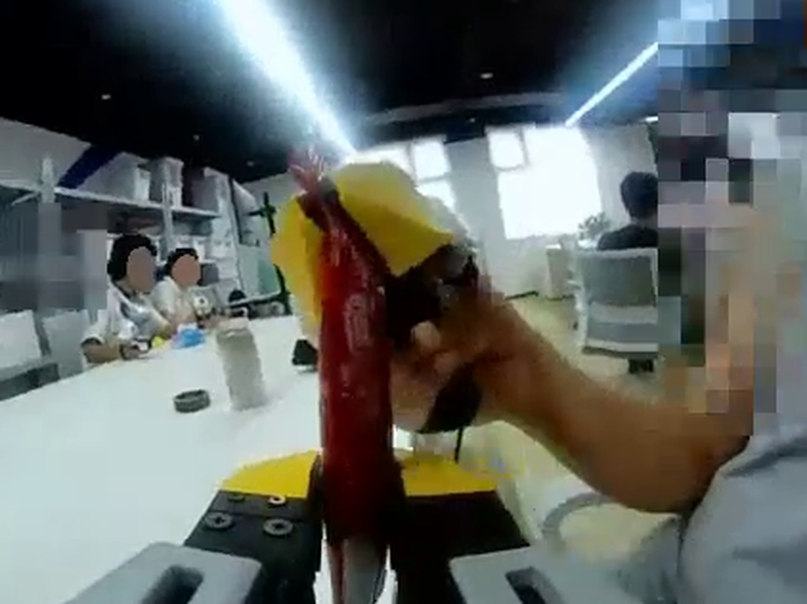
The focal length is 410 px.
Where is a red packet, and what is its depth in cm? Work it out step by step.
Pixel: (354, 348)
Opposite edges: (322, 408), (389, 403)
Size in pixels = √((389 − 322)² + (408 − 403)²) = 67 px
Real size ≈ 1.5 cm
Depth = focal length × real size ÷ size in pixels = 410 × 1.5 ÷ 67 = 9.2 cm
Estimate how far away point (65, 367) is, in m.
1.536
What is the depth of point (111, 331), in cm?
151.1
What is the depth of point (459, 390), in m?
0.219
